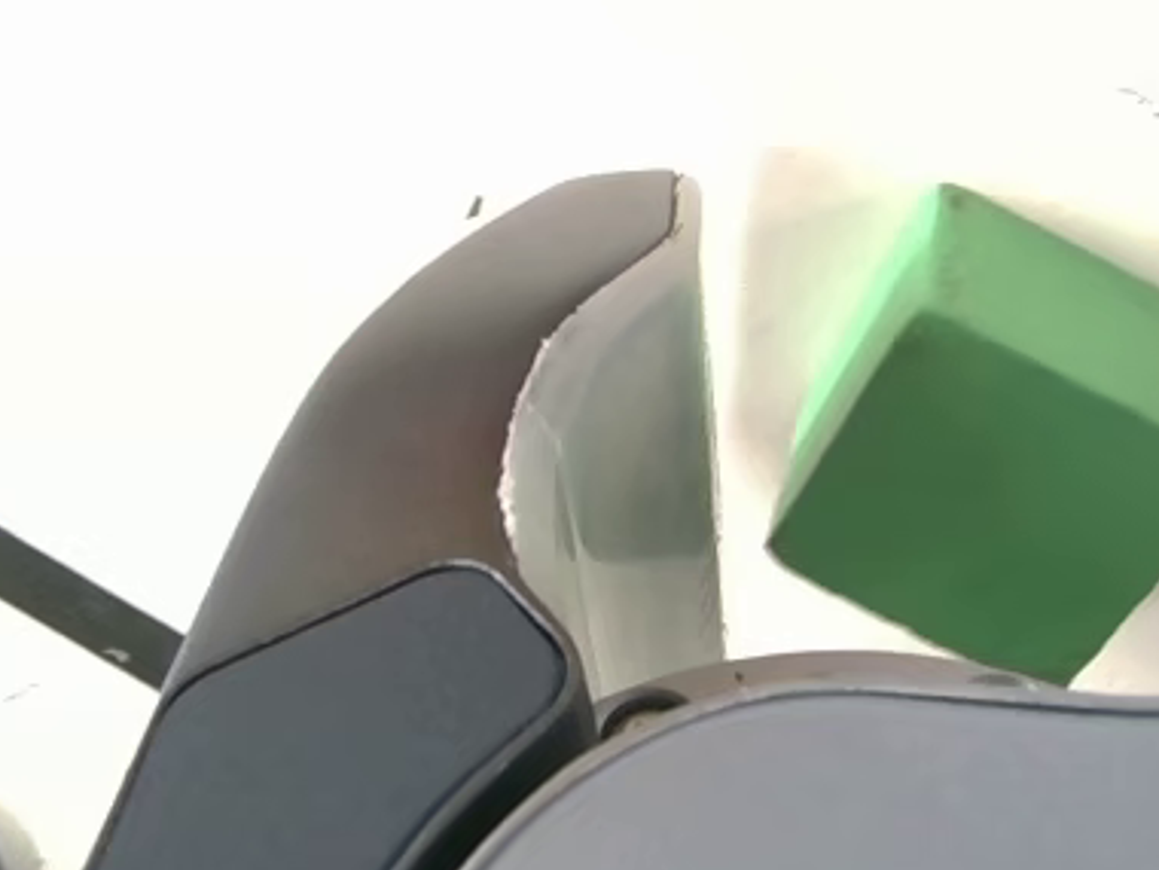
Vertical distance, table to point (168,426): 0mm.
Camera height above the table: 155mm.
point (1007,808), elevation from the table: 113mm.
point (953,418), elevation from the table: 42mm.
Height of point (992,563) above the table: 43mm.
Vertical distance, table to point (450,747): 112mm.
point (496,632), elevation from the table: 105mm.
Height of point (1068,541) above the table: 43mm.
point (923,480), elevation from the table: 42mm.
